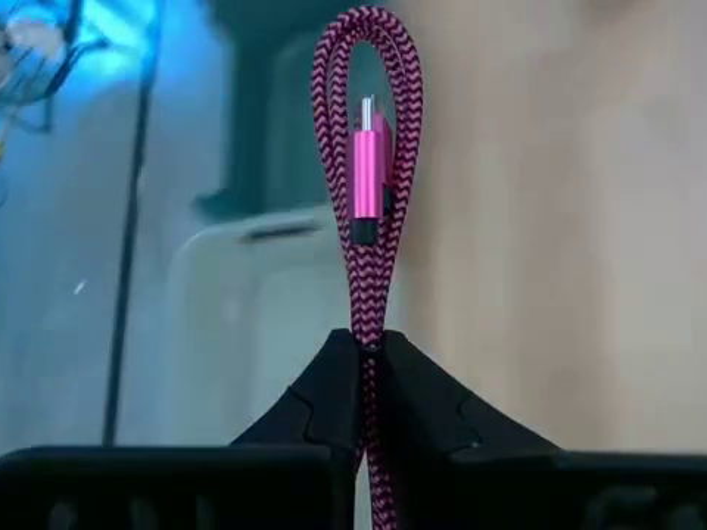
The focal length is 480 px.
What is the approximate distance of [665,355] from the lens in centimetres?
25.6

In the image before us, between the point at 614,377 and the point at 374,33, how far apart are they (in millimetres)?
235

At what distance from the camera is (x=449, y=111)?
0.340m

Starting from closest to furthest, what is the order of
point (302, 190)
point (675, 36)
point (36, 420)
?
point (675, 36), point (302, 190), point (36, 420)

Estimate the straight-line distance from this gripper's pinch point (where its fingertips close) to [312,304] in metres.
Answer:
0.238

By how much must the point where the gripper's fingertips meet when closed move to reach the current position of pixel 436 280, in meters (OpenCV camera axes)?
(0.052, -0.010, 0.209)

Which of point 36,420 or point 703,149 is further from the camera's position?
point 36,420

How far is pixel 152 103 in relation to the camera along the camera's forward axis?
6.181ft

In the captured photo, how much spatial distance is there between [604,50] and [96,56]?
2.447 m

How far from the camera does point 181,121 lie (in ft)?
5.824

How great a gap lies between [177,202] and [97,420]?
838 mm

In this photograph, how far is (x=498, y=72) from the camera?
330 millimetres

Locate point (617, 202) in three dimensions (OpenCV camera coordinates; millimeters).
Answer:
(150, -35, 282)

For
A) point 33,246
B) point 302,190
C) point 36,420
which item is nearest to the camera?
point 302,190

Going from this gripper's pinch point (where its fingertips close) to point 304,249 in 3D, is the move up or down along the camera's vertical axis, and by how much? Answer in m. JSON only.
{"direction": "up", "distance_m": 0.030}

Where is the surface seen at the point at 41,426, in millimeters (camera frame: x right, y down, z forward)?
(-1225, 635, 1766)

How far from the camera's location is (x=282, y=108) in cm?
39.9

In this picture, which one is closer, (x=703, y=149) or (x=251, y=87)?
(x=703, y=149)

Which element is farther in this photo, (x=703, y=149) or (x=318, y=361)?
(x=703, y=149)

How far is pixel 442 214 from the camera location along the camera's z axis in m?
0.327

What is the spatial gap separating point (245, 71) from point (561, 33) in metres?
0.229

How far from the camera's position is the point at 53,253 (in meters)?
1.971

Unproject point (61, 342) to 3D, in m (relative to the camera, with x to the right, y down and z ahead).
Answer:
(-1.179, 0.312, 1.824)

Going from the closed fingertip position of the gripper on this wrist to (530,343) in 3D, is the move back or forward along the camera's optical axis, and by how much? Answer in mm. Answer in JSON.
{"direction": "forward", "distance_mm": 176}

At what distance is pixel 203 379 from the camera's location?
32.0 centimetres

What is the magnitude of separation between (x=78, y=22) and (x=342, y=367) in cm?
272.3

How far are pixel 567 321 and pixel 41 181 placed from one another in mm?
2479
